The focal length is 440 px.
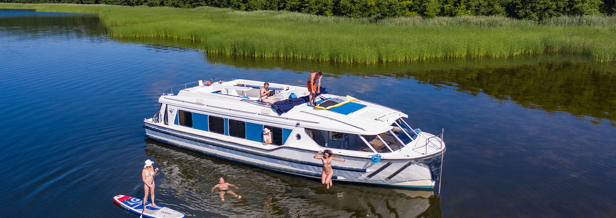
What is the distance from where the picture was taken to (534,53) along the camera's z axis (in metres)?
38.0

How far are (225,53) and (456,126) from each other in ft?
78.2

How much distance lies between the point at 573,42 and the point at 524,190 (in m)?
30.8

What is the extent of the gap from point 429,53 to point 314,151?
2323cm

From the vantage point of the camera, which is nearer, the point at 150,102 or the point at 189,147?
the point at 189,147

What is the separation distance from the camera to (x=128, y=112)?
2112cm

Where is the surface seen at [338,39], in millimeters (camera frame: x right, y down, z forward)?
(2507, -5645, 36344)

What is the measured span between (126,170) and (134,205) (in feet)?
9.59

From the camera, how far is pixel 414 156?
12664mm

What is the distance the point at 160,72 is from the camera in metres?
30.8

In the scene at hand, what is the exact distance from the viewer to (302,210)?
12.6 m

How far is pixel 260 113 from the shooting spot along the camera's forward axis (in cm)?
1464

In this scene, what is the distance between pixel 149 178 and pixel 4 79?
2220 centimetres

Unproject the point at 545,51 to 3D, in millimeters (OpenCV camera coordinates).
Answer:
(20740, -5007, 38719)

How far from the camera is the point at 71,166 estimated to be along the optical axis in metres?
15.3

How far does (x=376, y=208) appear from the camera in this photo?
12688 mm

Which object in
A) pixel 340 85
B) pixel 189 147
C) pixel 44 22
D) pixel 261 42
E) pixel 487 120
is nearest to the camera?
pixel 189 147

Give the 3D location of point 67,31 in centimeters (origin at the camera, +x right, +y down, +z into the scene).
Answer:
(-3065, -983, 5669)

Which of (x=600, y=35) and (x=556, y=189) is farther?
(x=600, y=35)

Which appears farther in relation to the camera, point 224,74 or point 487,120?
point 224,74

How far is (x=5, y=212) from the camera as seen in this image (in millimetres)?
12391

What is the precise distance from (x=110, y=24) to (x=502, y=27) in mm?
49924

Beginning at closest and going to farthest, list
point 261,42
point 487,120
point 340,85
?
point 487,120 < point 340,85 < point 261,42
